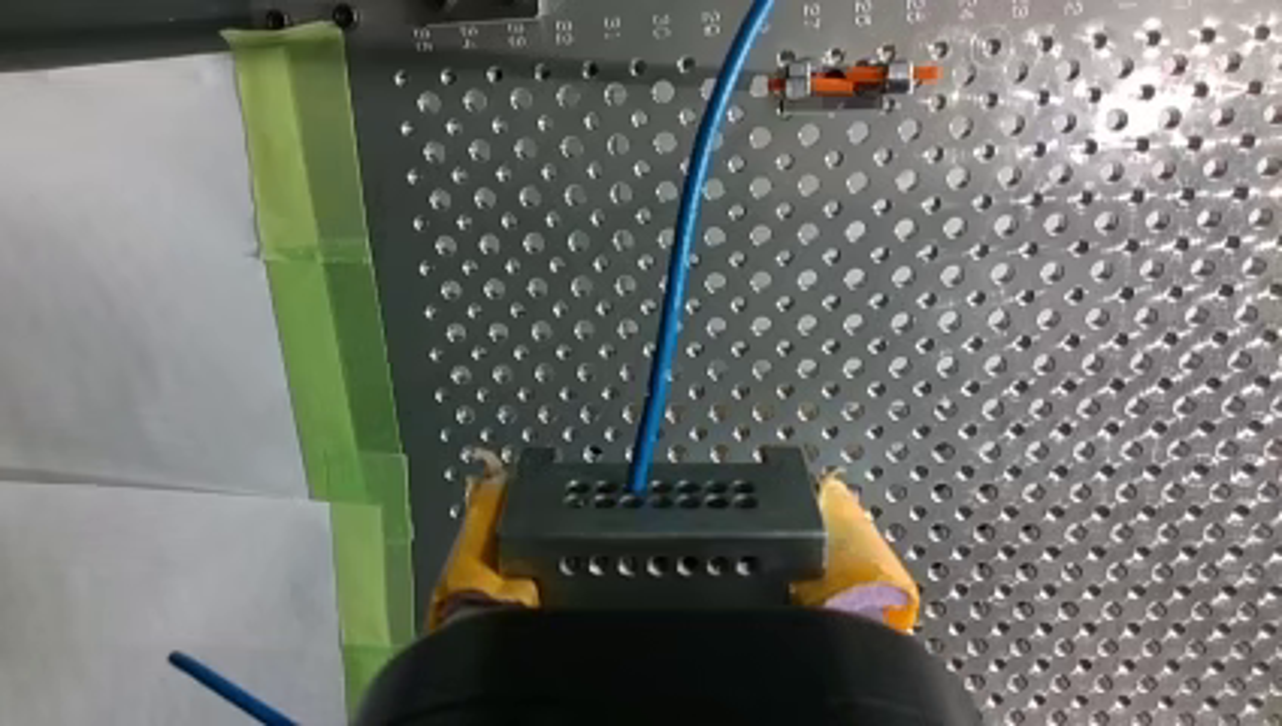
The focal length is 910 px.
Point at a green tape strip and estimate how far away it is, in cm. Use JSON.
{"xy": [291, 62], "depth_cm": 38.9}
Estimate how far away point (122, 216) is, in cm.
41.9
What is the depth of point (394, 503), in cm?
44.8
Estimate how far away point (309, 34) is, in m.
0.384
